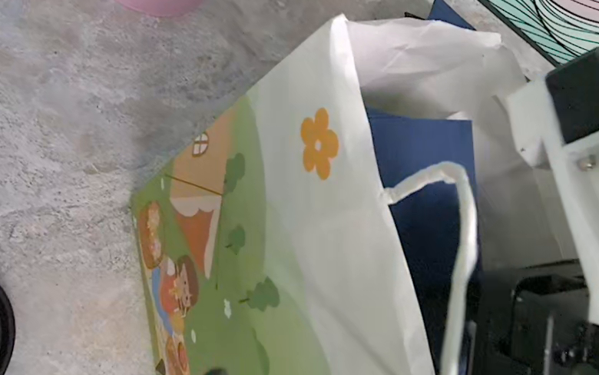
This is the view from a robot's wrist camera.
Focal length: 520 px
So which is further, the surface at 367,234 or the surface at 57,229? Reply in plain English.
Answer:
Probably the surface at 57,229.
What is the Euclidean distance between the surface at 84,153 and the surface at 57,229? Reply in plain English.
Answer:
Close to 2.0 in.
Estimate the camera's range to the surface at 564,363. Reply in plain English.
Answer:
The camera is 6.4 in from the surface at 564,363.
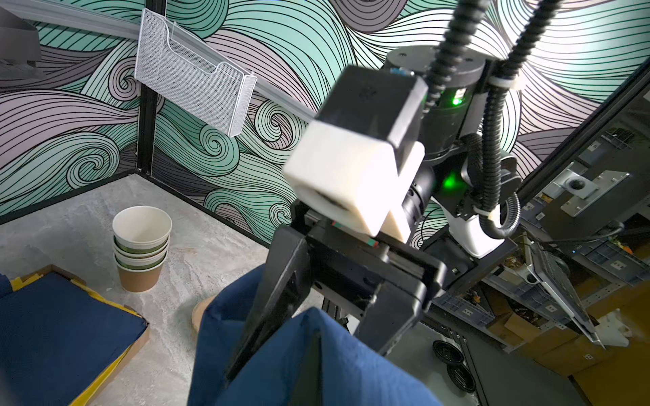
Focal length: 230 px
So which is further, the surface at 138,117 or the surface at 580,36? Reply in plain English.
Answer:
Probably the surface at 138,117.
What is the Euclidean distance between the surface at 59,347 and the surface at 580,36? Reply in plain English.
Answer:
Close to 42.1 in.
Estimate the camera's range to the surface at 208,198. Reply in plain English.
Answer:
The camera is 32.1 in from the surface at 208,198.
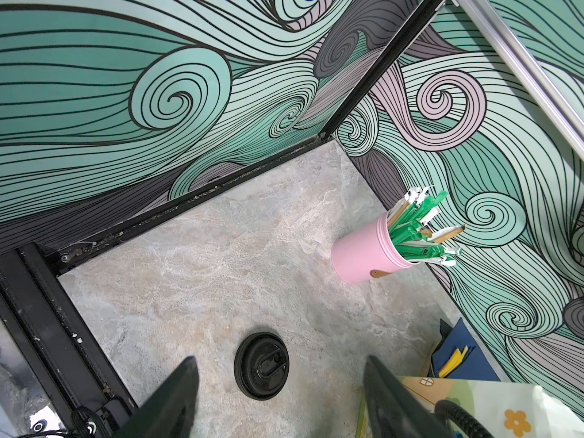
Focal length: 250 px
So which is further, the surface at 415,181 or the surface at 215,191? Reply in plain English.
Answer:
Probably the surface at 415,181.
What is the Euclidean distance between the surface at 303,45 and the surface at 168,271? Reply in plain English.
Answer:
Close to 15.1 in.
Estimate the camera's range to the surface at 264,281. Reply in plain English.
Answer:
The camera is 18.0 in from the surface at 264,281.
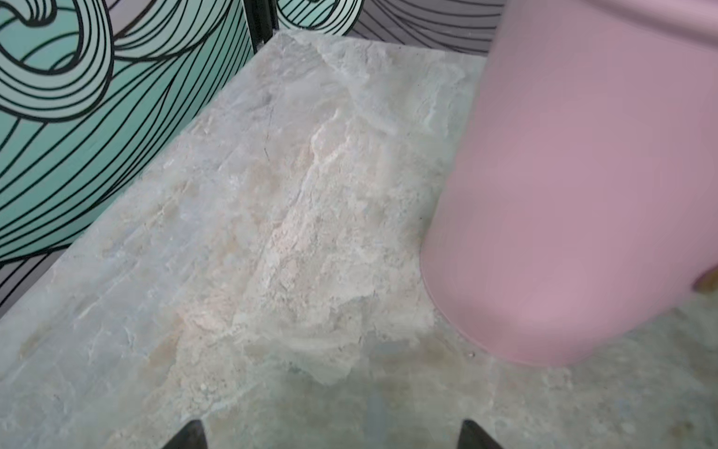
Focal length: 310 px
So which is further, the surface at 114,147 or the surface at 235,403? Reply in plain English.
Answer:
Probably the surface at 114,147.
What is the Euclidean distance between the surface at 114,147 and the surface at 272,261? Reply in plain English.
Answer:
Close to 7.7 in.
Estimate the camera's range to the surface at 573,311. Reply in plain English.
Answer:
The camera is 4.8 in from the surface at 573,311.
